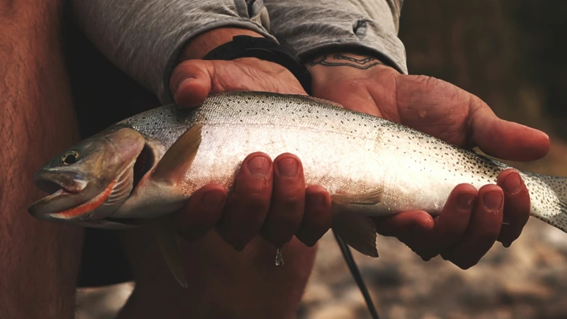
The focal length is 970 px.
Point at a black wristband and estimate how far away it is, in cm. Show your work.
Location: (262, 54)
Opposite edges: (213, 48), (310, 75)
Size in the image = sqrt((310 - 213)^2 + (75 - 48)^2) = 101 px
Actual size ≈ 6.8 cm
Depth = focal length * actual size / size in the image = 970 * 6.8 / 101 = 65.3 cm
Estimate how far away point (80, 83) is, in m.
0.718
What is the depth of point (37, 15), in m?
0.666
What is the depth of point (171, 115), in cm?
58.0
